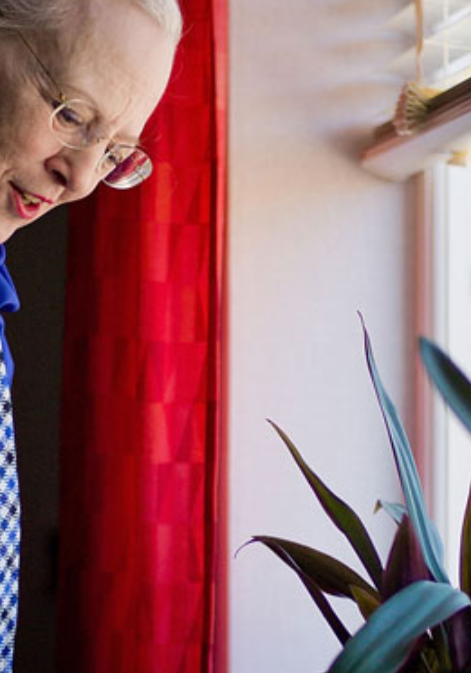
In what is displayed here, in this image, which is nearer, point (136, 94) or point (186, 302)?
point (136, 94)

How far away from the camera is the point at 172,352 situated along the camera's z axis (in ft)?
4.96

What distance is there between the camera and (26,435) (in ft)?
8.41

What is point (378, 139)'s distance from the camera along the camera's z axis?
1585 mm

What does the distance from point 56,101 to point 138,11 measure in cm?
10

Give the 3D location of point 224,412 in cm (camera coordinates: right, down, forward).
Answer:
(-1, 9, 158)

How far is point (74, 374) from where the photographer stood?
1.70 m

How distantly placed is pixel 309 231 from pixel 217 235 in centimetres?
18

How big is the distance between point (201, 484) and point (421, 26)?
54 centimetres

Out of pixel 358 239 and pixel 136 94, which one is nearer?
pixel 136 94

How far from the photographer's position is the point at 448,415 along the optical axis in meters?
1.65

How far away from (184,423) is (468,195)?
1.39 ft

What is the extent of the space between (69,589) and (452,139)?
676 mm

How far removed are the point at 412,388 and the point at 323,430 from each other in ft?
0.42

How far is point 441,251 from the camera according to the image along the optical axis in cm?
161

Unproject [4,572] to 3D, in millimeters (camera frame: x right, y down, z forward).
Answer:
(-187, 191, 1118)

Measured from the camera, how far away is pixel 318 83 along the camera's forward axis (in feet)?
5.38

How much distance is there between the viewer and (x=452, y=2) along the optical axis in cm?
154

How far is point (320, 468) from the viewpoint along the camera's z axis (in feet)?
5.30

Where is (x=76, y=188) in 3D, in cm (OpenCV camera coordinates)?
(-14, -12, 121)
